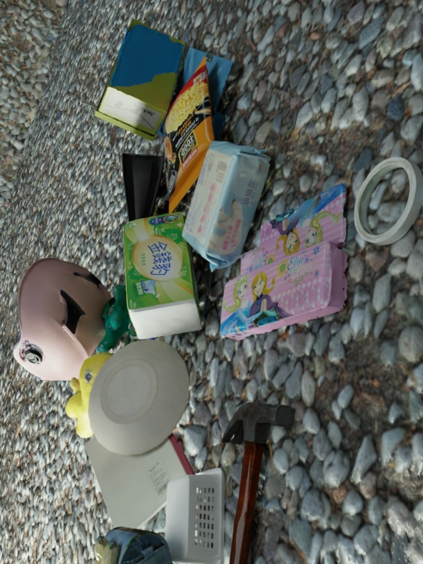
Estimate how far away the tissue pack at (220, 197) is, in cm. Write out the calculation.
Edge pixels: (251, 146), (211, 268)
Actual size ≈ 18.6 cm
Apparent size = √((251 − 211)² + (268 − 146)²) = 128 px
Focal length ≈ 720 px
Distance = focal length × actual size ÷ apparent size = 720 × 18.6 ÷ 128 = 104.6 cm
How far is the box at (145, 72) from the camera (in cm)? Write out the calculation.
Edge pixels: (162, 33), (125, 130)
Actual size ≈ 19.3 cm
Apparent size = √((162 − 125)² + (130 − 33)²) = 104 px
Distance = focal length × actual size ÷ apparent size = 720 × 19.3 ÷ 104 = 133.6 cm
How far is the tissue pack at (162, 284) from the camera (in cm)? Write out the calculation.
Edge pixels: (147, 217), (166, 336)
Actual size ≈ 19.3 cm
Apparent size = √((166 − 147)² + (336 − 217)²) = 121 px
Distance = focal length × actual size ÷ apparent size = 720 × 19.3 ÷ 121 = 114.8 cm
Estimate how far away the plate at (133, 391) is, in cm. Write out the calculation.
Edge pixels: (139, 340), (138, 454)
Actual size ≈ 17.9 cm
Apparent size = √((139 − 138)² + (454 − 340)²) = 114 px
Distance = focal length × actual size ÷ apparent size = 720 × 17.9 ÷ 114 = 113.1 cm
